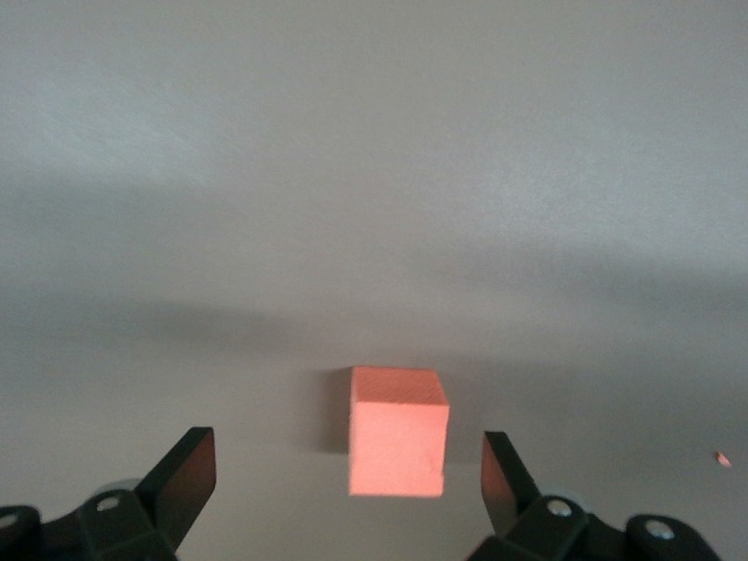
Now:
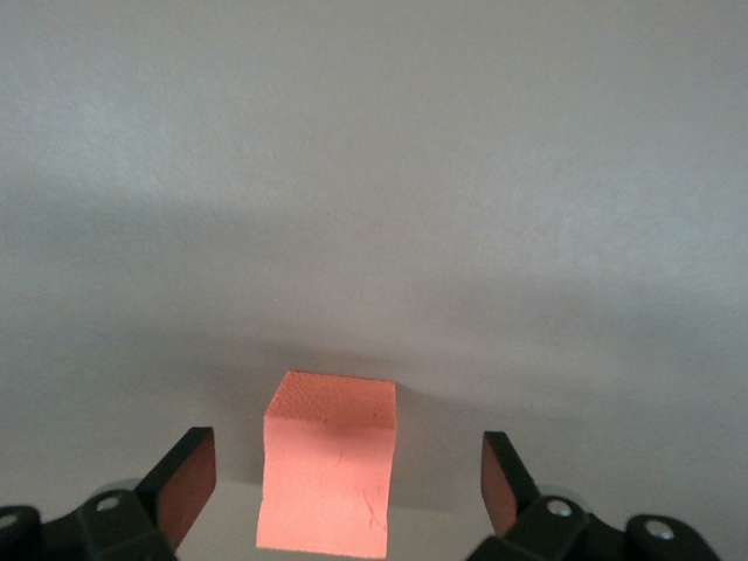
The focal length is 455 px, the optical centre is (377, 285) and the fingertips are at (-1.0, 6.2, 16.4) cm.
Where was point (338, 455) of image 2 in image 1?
[406, 426]
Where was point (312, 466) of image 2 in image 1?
[389, 435]
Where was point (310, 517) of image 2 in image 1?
[387, 470]
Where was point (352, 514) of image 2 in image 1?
[417, 467]
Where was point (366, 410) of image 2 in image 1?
[422, 394]
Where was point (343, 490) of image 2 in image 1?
[409, 450]
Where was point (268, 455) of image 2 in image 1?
[352, 428]
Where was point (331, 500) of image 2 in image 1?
[401, 458]
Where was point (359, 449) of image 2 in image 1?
[421, 421]
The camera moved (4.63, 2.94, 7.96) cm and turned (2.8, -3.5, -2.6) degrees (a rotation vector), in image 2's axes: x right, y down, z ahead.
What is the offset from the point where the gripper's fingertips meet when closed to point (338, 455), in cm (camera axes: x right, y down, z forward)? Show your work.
In image 1: (406, 426)
Lens distortion: small
Corrected for the turn = (406, 426) rotated by (-2.8, 3.5, 2.6) degrees = (428, 453)
Shift in x = 428 - 338 = 90 px
Pixels from centre = 428 - 377 = 51 px
Depth = (focal length · move right - pixels from centre · move ahead) / shift = (455 · 4.63 - 51 · 7.96) / 90 = (2106.65 - 405.96) / 90 = 1700.69 / 90 = 18.9 cm
Right of the camera = (x - centre x) · depth / focal length = (338 - 377) · 18.9 / 455 = -1.6 cm
Down from the camera = (y - centre y) · depth / focal length = (455 - 285) · 18.9 / 455 = 7.1 cm
Offset = (right, down, depth) - fingertips = (-1.6, 7.1, 18.9) - (-1.0, 6.2, 16.4) = (-0.6, 0.9, 2.5) cm
Between the fingers? no
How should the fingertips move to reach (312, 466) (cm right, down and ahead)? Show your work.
In image 1: (389, 435)
Lens distortion: small
Corrected for the turn = (389, 435) rotated by (-2.8, 3.5, 2.6) degrees = (410, 462)
Shift in x = 410 - 312 = 98 px
Pixels from centre = 410 - 377 = 33 px
Depth = (focal length · move right - pixels from centre · move ahead) / shift = (455 · 4.63 - 33 · 7.96) / 98 = (2106.65 - 262.68) / 98 = 1843.97 / 98 = 18.8 cm
Right of the camera = (x - centre x) · depth / focal length = (312 - 377) · 18.8 / 455 = -2.7 cm
Down from the camera = (y - centre y) · depth / focal length = (466 - 285) · 18.8 / 455 = 7.5 cm
Offset = (right, down, depth) - fingertips = (-2.7, 7.5, 18.8) - (-1.0, 6.2, 16.4) = (-1.7, 1.3, 2.4) cm
Between the fingers? no
